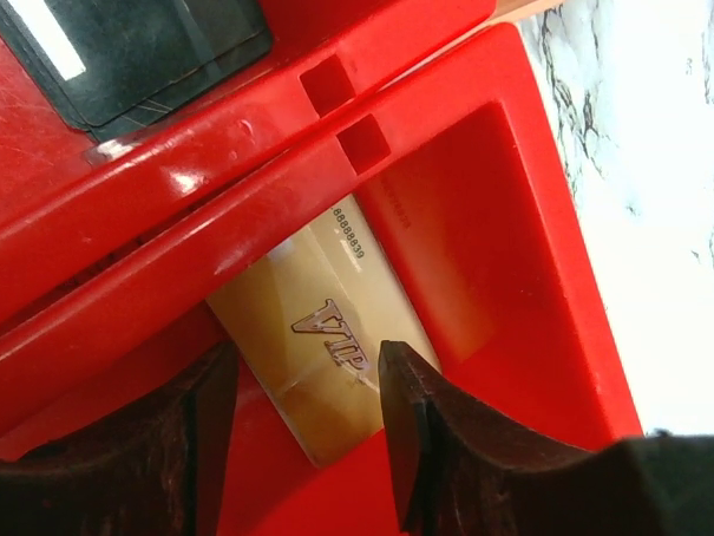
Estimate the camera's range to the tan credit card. Estimated at 0.16 m.
